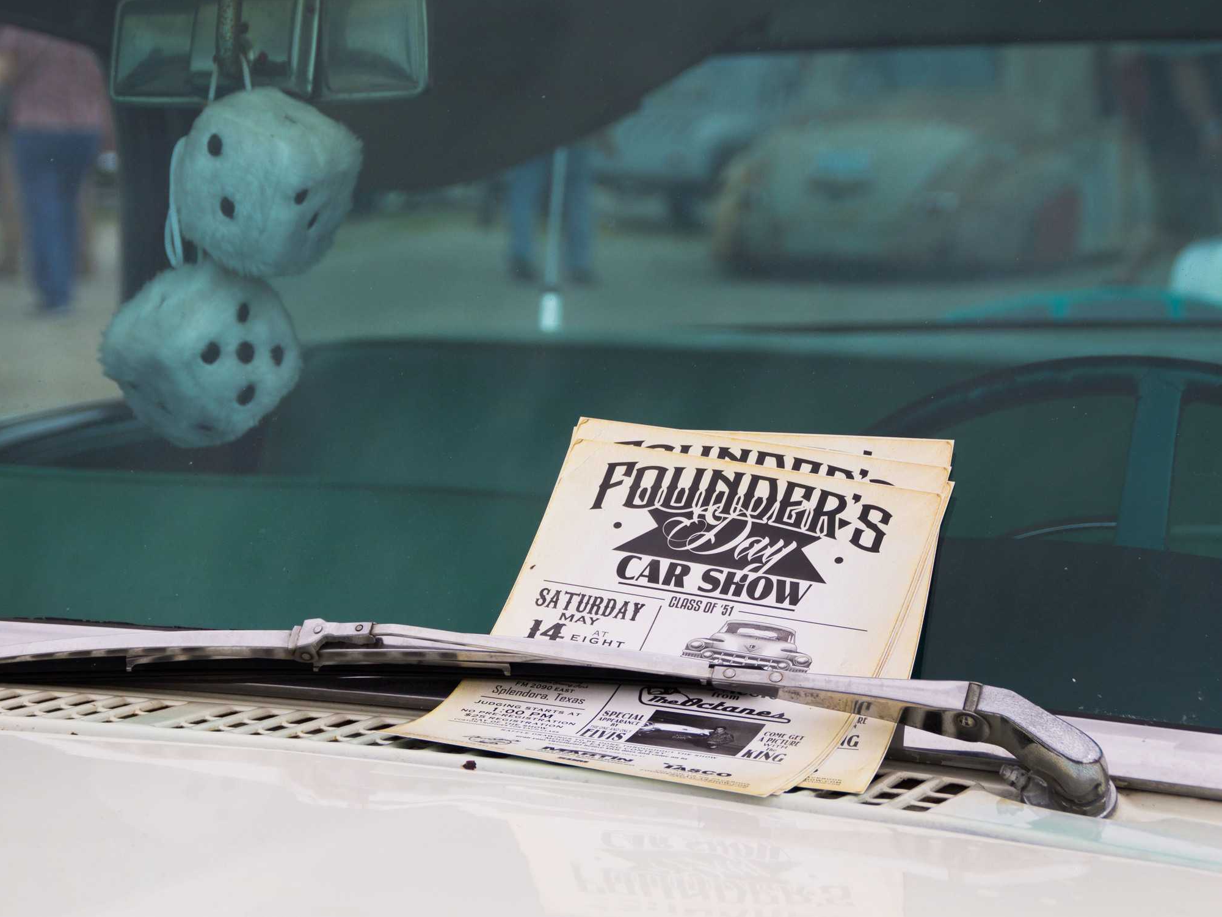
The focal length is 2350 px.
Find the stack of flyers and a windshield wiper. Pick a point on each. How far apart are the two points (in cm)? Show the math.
Stack of flyers: at (717, 602), depth ≈ 129.0 cm
Windshield wiper: at (414, 645), depth ≈ 129.5 cm
Gap in the image plane ≈ 16.8 cm
Depth gap = 129.5 - 129.0 = 0.5 cm
Straight-line distance = √(gap in the image plane² + depth gap²) = √(16.8² + 0.5²) = 16.8 cm
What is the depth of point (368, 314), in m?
1.496
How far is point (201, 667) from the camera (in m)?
1.340
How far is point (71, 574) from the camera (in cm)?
144.1
